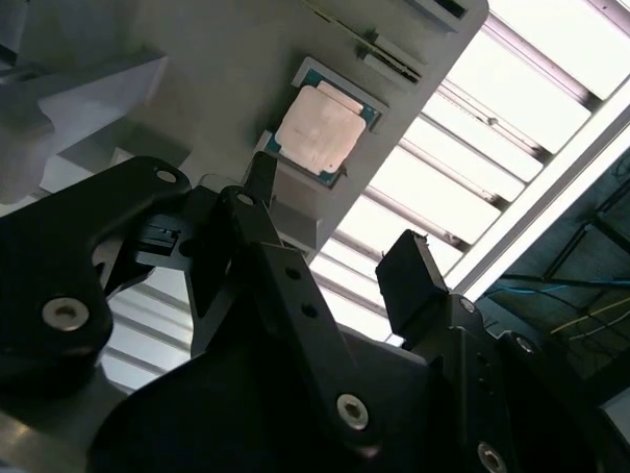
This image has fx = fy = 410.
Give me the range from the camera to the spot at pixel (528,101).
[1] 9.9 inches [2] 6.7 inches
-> [1]
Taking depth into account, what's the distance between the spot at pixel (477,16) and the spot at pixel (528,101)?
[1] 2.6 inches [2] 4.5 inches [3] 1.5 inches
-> [1]
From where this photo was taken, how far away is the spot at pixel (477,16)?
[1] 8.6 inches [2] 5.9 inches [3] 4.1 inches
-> [1]
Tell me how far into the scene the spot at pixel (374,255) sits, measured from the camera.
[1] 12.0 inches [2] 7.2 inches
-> [1]
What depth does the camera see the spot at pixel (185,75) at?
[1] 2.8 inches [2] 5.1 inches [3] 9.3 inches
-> [3]
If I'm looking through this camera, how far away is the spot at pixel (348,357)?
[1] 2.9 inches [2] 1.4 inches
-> [1]
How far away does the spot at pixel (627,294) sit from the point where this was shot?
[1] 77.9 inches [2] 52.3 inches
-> [2]
